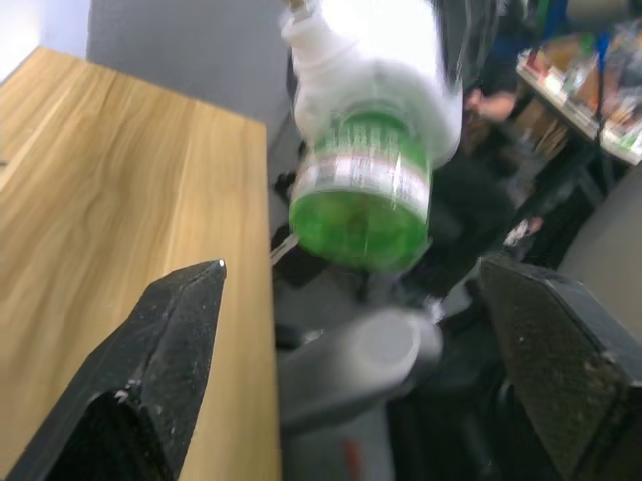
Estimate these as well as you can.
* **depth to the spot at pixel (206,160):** 47.9 cm.
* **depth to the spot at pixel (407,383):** 40.7 cm.
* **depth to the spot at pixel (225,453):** 26.9 cm.
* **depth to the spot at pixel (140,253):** 34.8 cm.
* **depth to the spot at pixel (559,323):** 7.1 cm.
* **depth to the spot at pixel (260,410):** 30.0 cm.
